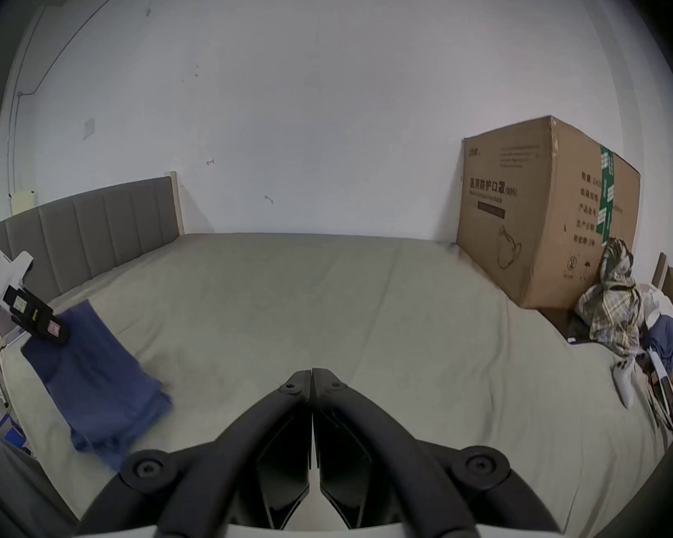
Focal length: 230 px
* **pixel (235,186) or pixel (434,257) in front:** pixel (434,257)
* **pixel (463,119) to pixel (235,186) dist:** 1.175 m
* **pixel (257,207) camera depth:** 1.129 m
